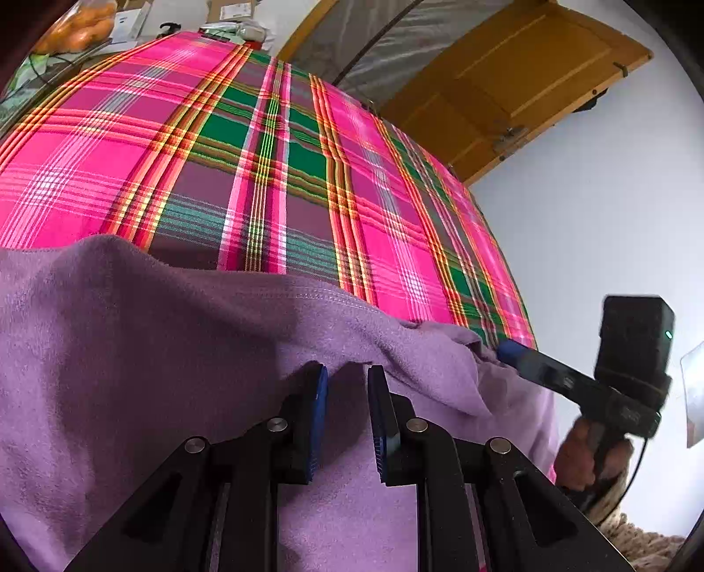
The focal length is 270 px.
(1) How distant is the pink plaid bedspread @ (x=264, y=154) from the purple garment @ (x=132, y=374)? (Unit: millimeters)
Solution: approx. 178 mm
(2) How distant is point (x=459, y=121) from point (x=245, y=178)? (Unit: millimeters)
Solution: approx. 1261 mm
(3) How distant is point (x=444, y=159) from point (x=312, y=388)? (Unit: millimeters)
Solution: approx. 1239 mm
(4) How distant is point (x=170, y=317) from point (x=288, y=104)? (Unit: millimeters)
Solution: approx. 280 mm
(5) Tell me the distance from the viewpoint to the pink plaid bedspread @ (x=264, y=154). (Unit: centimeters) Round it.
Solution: approx. 18 cm
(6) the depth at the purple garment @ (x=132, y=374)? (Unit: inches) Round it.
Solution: approx. 3 in
